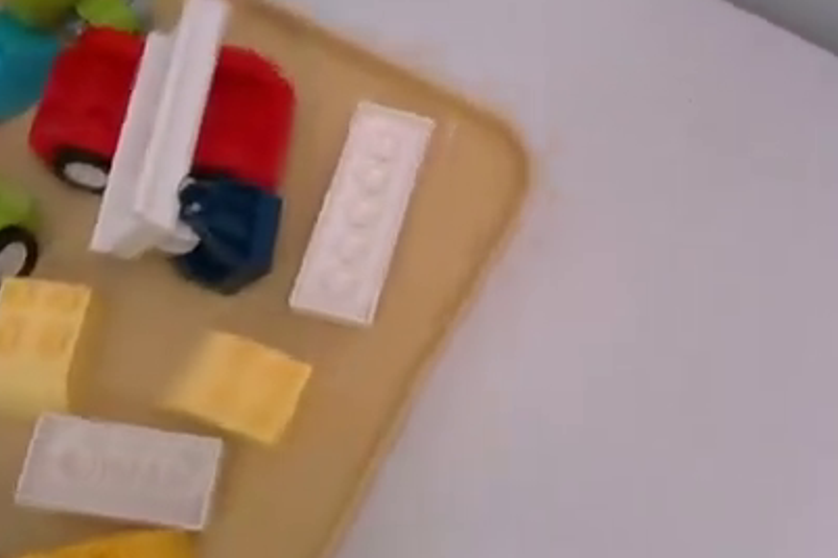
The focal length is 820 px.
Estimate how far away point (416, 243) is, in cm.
33.4
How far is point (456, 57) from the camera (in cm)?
36.9
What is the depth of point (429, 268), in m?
0.331
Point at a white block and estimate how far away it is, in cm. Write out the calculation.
Location: (345, 268)
Endpoints: (324, 202), (400, 226)
Span in pixels = √((400 - 324)² + (226 - 202)²) = 80 px
Actual span ≈ 3.2 cm
Depth = focal length · actual span / span in pixels = 820 · 3.2 / 80 = 32.8 cm
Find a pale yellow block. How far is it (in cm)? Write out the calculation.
Location: (243, 387)
Endpoints: (189, 366), (296, 408)
Span in pixels = √((296 - 189)² + (408 - 366)²) = 115 px
Actual span ≈ 4.2 cm
Depth = focal length · actual span / span in pixels = 820 · 4.2 / 115 = 29.9 cm
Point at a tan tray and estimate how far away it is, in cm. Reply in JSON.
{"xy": [289, 498], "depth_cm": 29.6}
